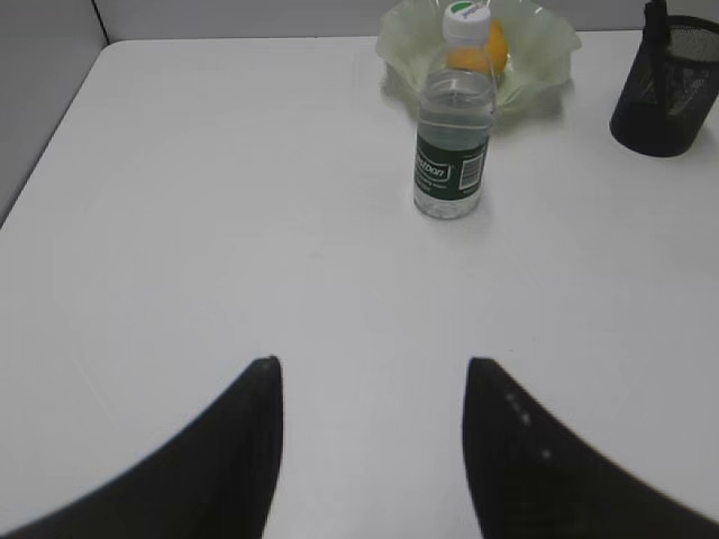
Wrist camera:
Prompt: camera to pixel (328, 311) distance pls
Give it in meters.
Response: About 0.418 meters

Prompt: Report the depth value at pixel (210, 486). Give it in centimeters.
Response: About 7.2 centimeters

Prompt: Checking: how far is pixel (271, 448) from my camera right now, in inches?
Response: About 4.2 inches

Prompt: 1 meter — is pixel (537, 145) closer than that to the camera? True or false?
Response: True

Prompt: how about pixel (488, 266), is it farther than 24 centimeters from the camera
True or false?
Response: True

